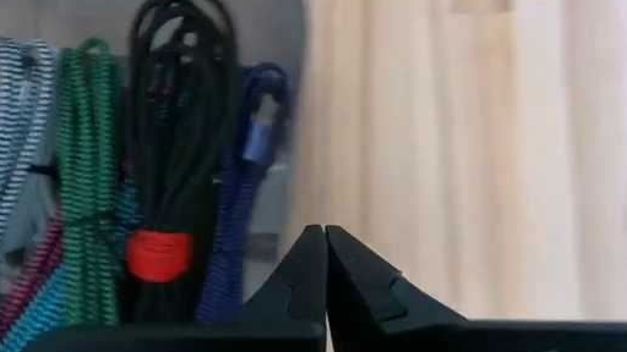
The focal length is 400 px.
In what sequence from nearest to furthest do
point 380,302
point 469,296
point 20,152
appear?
point 380,302 < point 20,152 < point 469,296

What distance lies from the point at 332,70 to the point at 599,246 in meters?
0.14

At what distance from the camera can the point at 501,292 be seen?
0.608 feet

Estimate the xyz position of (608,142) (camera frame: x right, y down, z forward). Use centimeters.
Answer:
(13.4, -1.5, 18.9)

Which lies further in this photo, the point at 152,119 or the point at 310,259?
the point at 152,119

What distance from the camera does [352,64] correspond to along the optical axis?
7.57 inches

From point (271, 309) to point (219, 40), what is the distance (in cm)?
14.1

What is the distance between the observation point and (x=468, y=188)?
188 mm

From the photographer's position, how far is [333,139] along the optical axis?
0.19 m

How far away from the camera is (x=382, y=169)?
7.44 inches

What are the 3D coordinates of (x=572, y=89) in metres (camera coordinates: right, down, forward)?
(0.119, -0.040, 0.191)

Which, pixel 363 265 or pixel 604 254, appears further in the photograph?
pixel 604 254

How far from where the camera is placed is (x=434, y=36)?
7.59 inches

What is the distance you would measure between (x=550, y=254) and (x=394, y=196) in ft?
0.24

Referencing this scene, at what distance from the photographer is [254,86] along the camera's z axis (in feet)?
0.60

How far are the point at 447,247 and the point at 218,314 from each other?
0.351 ft

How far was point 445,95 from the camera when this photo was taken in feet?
0.63

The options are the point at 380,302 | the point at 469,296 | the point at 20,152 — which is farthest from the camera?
the point at 469,296

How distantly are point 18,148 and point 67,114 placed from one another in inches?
0.91

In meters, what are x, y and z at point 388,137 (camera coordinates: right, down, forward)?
(0.035, -0.018, 0.190)

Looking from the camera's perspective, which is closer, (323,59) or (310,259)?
(310,259)

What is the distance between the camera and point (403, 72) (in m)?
0.19

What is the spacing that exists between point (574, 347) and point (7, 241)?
0.19 m
